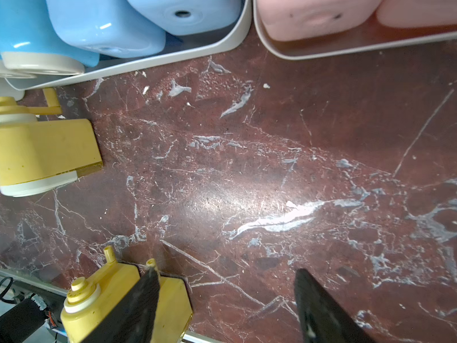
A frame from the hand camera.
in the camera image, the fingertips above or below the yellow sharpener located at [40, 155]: below
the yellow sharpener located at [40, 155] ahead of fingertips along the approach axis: 0.11 meters
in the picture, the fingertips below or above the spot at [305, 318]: above
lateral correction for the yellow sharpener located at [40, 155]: left
